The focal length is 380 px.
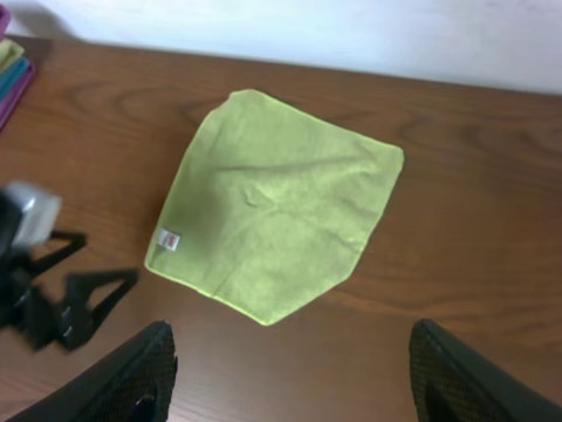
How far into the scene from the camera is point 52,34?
678 mm

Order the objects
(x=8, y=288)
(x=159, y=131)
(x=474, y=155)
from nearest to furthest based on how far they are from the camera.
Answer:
(x=8, y=288) → (x=474, y=155) → (x=159, y=131)

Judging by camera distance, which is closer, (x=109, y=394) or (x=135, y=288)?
(x=109, y=394)

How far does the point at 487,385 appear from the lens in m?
0.061

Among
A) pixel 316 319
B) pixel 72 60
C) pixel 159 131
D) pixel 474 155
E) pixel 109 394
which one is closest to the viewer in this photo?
pixel 109 394

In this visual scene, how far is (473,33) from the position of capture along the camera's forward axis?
479mm

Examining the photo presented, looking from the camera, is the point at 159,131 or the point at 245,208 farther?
the point at 159,131

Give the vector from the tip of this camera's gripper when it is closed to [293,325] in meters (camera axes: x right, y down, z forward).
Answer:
(0.014, 0.110, 0.386)

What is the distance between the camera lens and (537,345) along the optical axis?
1.465ft

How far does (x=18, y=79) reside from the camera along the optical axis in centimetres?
60.5

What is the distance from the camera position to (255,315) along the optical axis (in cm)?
48.8

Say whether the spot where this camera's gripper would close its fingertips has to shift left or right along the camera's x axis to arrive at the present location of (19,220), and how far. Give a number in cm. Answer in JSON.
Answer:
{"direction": "left", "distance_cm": 20.4}

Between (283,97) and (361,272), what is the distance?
0.283 metres

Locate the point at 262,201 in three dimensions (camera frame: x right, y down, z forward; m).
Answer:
(-0.025, -0.014, 0.531)

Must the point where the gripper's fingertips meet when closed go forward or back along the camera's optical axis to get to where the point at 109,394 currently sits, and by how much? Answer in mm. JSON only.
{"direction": "back", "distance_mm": 32}

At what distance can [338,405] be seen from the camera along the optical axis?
0.450m

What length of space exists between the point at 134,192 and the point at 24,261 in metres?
0.235

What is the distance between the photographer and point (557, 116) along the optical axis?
1.718 feet

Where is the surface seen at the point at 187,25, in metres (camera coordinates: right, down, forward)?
(-0.142, -0.284, 0.578)

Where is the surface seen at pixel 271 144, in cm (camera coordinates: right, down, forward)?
(-1.4, -9.6, 55.4)

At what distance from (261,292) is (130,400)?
1.409ft

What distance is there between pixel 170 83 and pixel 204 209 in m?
0.220

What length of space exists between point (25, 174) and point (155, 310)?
0.303 m

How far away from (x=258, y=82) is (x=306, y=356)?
0.402 metres

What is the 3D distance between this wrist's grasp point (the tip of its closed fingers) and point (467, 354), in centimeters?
4.2

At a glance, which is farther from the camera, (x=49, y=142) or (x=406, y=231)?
(x=49, y=142)

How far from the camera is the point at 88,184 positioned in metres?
0.566
